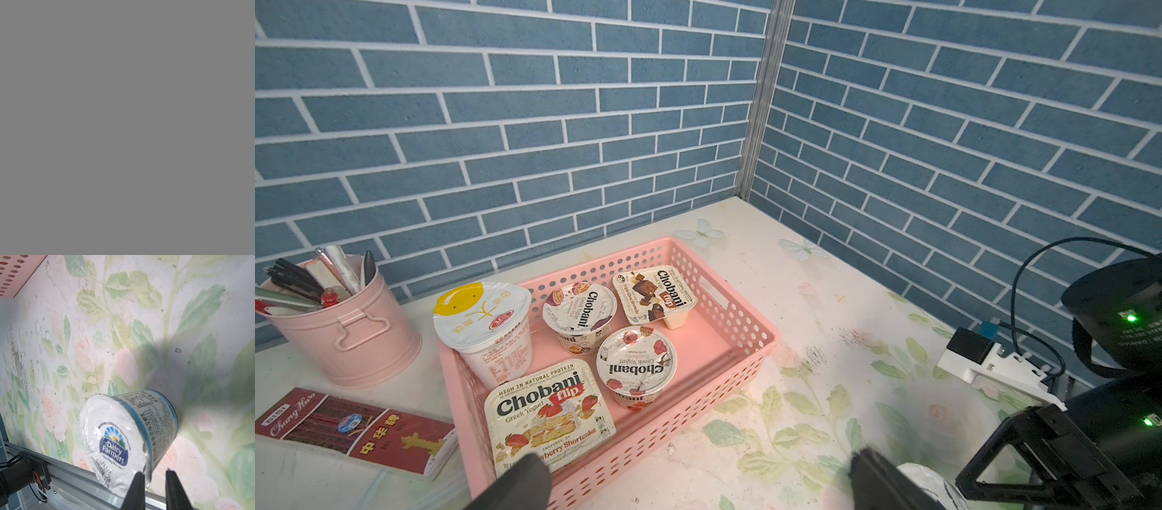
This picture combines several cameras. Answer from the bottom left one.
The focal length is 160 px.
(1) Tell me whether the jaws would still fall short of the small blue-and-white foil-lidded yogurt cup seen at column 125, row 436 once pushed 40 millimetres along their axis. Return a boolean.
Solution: false
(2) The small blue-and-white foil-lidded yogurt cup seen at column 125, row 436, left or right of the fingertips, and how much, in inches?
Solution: left by 0.7 inches
